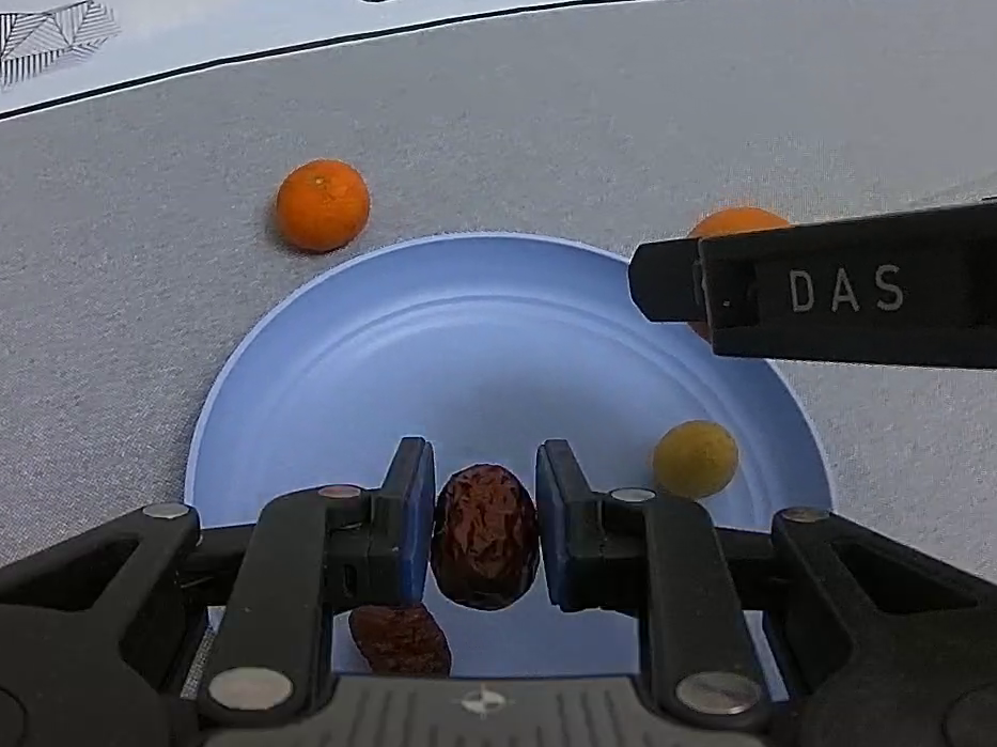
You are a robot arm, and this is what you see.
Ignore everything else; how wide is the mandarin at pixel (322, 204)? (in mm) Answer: 39 millimeters
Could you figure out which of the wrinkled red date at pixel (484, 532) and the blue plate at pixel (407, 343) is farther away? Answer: the blue plate
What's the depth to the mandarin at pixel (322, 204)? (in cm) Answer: 30.3 centimeters
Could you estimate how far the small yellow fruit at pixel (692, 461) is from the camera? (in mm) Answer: 243 millimeters
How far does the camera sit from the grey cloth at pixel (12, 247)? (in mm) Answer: 290 millimeters
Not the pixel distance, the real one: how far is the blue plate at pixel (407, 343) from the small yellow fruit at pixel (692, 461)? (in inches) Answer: 4.1 inches
